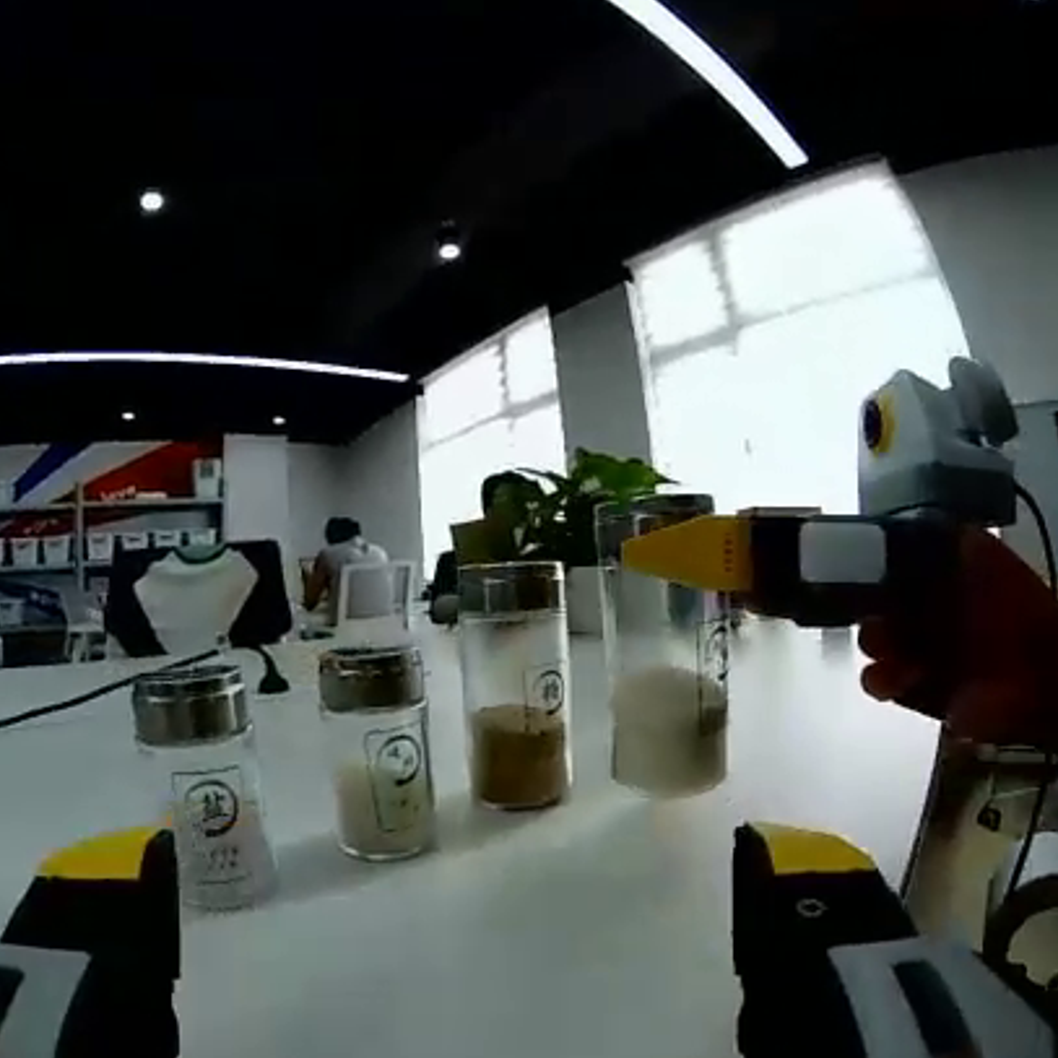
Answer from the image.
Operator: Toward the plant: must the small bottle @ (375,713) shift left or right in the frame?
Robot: Right.
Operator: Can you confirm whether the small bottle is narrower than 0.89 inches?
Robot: Nope.
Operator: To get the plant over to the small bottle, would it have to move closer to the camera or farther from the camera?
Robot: Closer.
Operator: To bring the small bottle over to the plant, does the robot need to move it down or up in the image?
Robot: Up.
